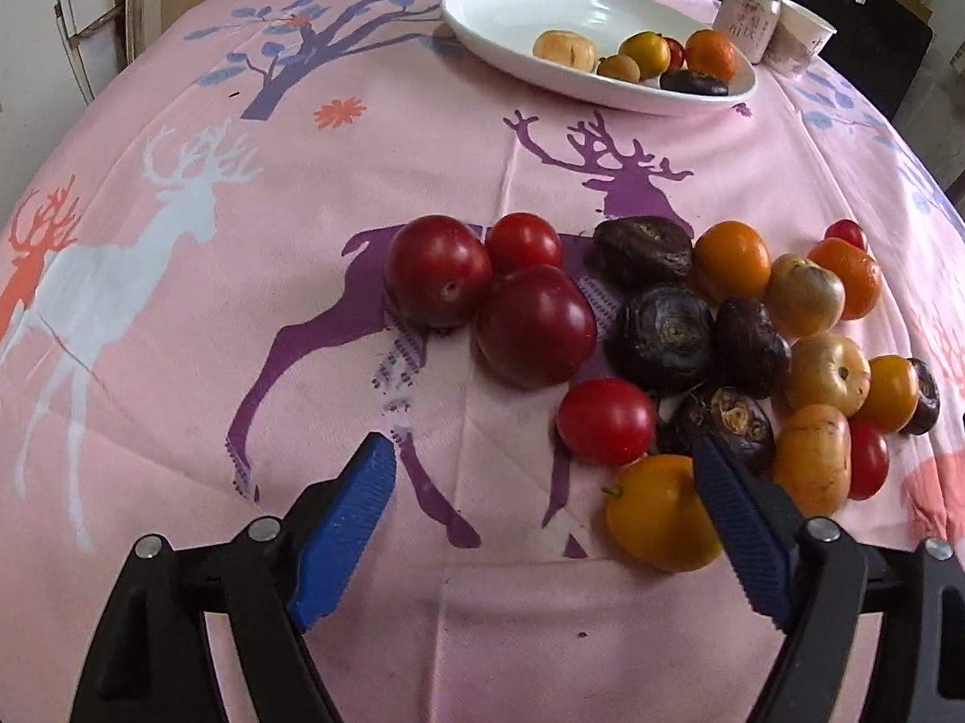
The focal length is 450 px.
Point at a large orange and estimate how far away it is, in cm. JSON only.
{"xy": [859, 272], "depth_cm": 18.2}
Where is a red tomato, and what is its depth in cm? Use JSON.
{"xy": [604, 416], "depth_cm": 13.4}
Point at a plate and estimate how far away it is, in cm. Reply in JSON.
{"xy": [495, 16], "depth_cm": 31.2}
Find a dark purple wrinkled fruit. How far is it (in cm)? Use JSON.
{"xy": [753, 354], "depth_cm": 14.7}
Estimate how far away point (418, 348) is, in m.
0.160
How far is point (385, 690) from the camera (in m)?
0.094
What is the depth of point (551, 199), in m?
0.209
